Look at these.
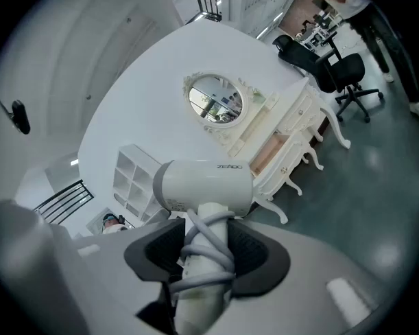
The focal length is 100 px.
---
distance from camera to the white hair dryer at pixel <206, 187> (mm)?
100 mm
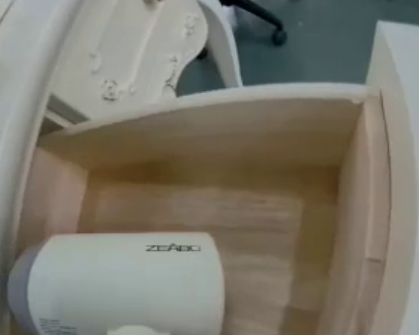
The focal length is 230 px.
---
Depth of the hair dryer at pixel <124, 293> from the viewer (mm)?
76 mm
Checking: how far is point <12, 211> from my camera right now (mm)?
107 mm
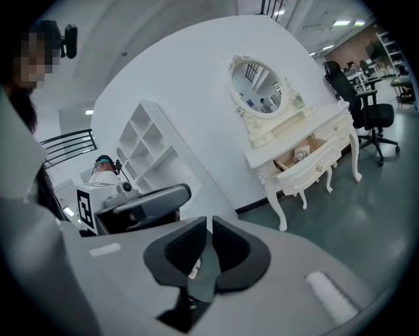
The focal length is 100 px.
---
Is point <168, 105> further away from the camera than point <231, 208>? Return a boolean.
false
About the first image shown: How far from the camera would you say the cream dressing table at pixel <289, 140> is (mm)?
426 mm
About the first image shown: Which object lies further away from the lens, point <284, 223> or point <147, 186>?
point <147, 186>
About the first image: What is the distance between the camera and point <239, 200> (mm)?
98 mm
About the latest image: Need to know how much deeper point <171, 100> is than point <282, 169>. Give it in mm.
477 mm
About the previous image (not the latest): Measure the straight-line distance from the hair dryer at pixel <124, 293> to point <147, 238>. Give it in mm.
27 mm
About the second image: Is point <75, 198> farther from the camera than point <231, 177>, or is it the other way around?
point <75, 198>
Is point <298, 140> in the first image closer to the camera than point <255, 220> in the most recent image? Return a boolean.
true
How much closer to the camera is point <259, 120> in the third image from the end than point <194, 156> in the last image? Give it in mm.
277 mm
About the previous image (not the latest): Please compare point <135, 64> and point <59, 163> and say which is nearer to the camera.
point <59, 163>
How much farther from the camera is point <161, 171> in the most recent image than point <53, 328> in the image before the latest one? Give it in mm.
1221 mm
